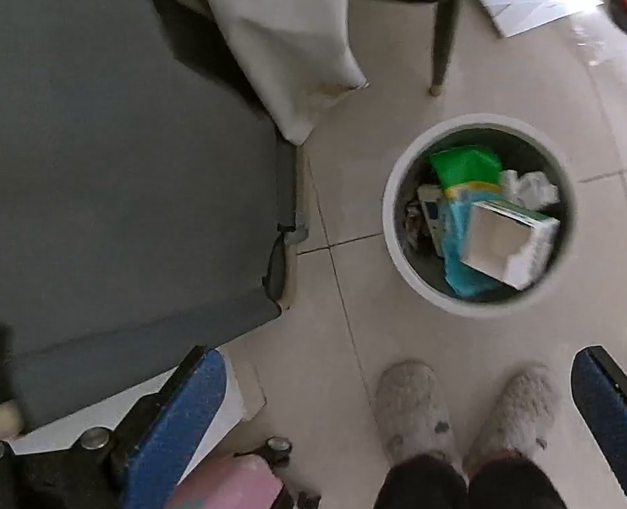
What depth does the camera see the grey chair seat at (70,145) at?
27.6 cm
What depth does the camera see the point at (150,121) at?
36.9 cm
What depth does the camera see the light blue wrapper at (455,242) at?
50.3 cm
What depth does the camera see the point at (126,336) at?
35.7 cm
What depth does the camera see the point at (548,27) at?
67.2 cm
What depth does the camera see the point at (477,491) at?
58.2 cm
